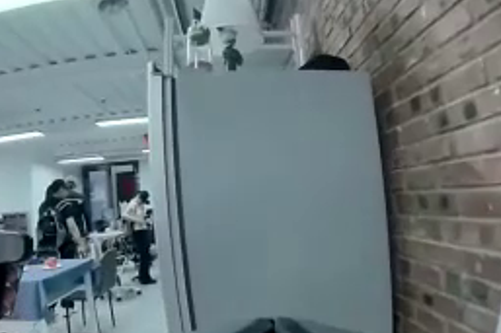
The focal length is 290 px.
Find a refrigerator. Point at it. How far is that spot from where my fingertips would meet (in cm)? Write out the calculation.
Where the fingertips would meet: pixel (252, 315), depth ≈ 10.7 cm
Refrigerator: pixel (264, 162), depth ≈ 66.8 cm
Ahead = object depth - fingertip depth = 66.8 - 10.7 = 56.1 cm
Right of the fingertips ≈ -0.9 cm
Down from the fingertips ≈ -8.6 cm
Distance = √(ahead² + right² + down²) = √(56.1² + (-0.9)² + (-8.6)²) = 56.8 cm
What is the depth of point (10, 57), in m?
2.509
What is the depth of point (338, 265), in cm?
67.8
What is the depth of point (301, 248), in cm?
66.7
